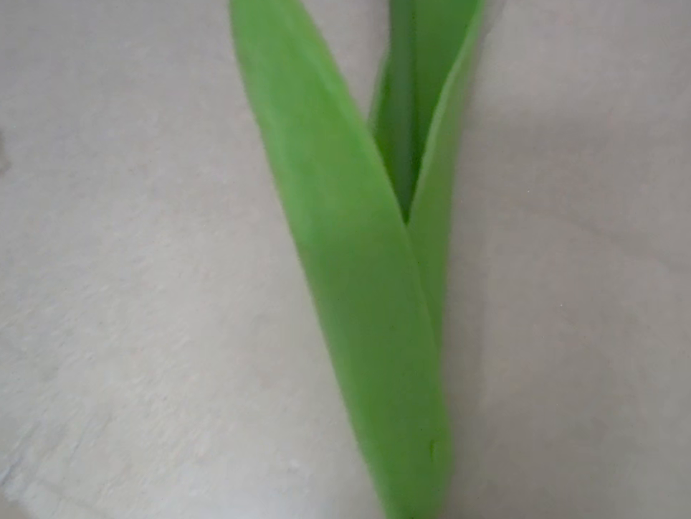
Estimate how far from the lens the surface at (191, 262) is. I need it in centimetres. 11.3
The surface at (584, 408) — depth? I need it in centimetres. 9.3
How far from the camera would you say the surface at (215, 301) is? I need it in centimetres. 11.1
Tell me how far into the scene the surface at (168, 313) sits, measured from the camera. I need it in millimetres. 114
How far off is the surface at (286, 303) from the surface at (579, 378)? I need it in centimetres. 6.4
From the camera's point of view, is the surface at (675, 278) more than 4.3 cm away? Yep.
